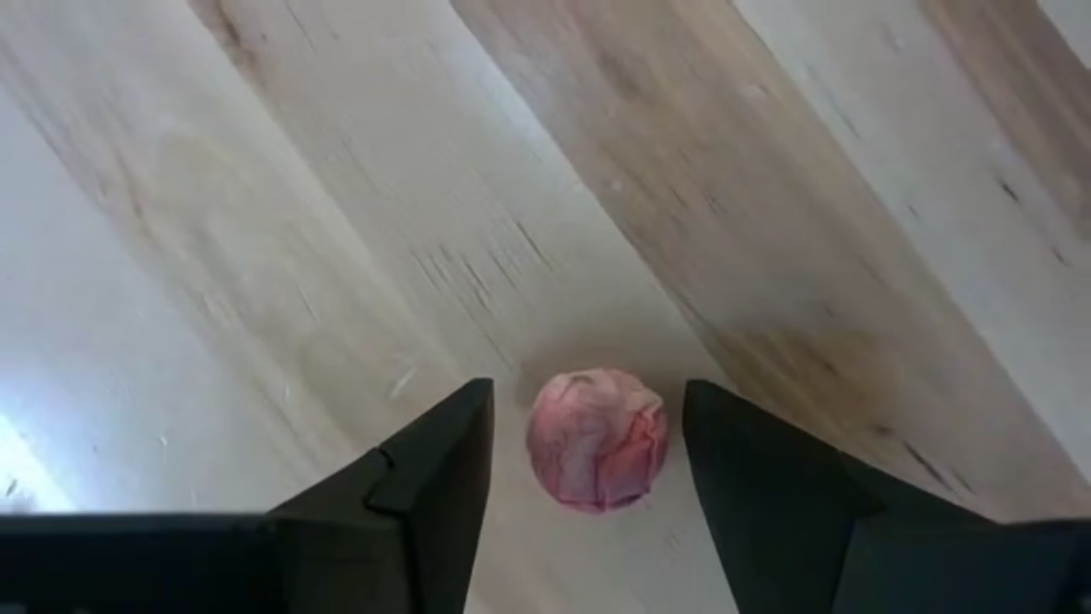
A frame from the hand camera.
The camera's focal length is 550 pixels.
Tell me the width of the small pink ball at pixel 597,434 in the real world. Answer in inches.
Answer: Approx. 1.0 in
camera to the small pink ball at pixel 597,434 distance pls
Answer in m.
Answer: Approx. 0.096 m
